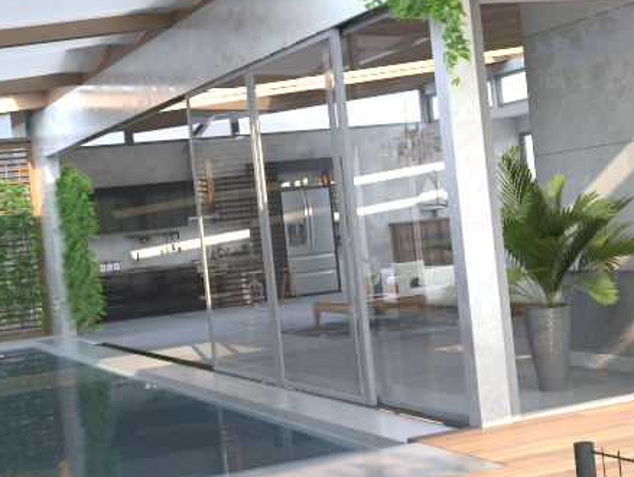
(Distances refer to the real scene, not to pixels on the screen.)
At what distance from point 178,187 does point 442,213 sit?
1472 centimetres

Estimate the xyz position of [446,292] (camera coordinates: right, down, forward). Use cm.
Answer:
(83, 35, 817)

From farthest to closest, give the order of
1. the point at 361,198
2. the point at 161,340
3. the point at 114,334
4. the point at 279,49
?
1. the point at 114,334
2. the point at 161,340
3. the point at 279,49
4. the point at 361,198

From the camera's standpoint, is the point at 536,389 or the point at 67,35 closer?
the point at 536,389

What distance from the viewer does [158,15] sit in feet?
41.7

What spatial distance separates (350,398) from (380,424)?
112 cm

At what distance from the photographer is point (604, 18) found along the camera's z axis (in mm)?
8210

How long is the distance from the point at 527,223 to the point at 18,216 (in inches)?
525

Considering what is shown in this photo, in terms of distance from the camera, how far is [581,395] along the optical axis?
26.5 feet

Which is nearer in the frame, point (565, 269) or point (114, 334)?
point (565, 269)

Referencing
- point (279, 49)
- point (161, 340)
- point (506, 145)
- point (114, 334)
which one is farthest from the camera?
point (114, 334)

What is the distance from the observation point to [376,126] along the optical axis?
29.1 ft

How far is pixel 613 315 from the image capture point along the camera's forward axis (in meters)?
8.18

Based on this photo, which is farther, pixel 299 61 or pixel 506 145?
pixel 299 61

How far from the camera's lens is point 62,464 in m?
8.46

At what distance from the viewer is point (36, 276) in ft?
66.4

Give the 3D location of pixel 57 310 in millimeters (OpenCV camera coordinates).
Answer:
(-3991, 1097, 19630)

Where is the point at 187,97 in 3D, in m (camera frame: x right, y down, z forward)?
(-1.27, -1.37, 12.49)

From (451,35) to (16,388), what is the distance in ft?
25.6

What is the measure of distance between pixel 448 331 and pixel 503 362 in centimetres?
53

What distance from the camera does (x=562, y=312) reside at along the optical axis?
803 cm

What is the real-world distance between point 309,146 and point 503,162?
2.25 m

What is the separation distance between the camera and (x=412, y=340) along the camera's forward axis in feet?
28.5
